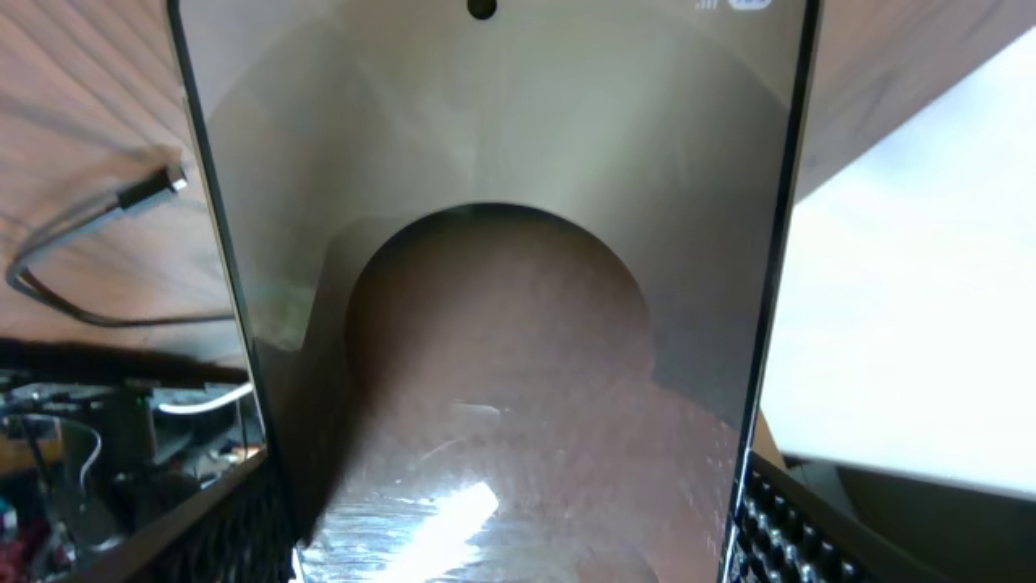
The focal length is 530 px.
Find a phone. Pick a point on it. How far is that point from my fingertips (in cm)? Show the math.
Where the fingertips would meet: at (517, 478), depth ~ 9.5 cm
Phone: at (497, 167), depth ~ 7.1 cm
Ahead = object depth - fingertip depth = 7.1 - 9.5 = -2.4 cm
Right of the fingertips ~ -0.2 cm
Down from the fingertips ~ -5.1 cm
Distance = sqrt(ahead**2 + right**2 + down**2) = sqrt((-2.4)**2 + (-0.2)**2 + (-5.1)**2) = 5.6 cm
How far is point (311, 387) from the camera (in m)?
0.08
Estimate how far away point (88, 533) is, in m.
0.38
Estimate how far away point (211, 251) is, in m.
0.32
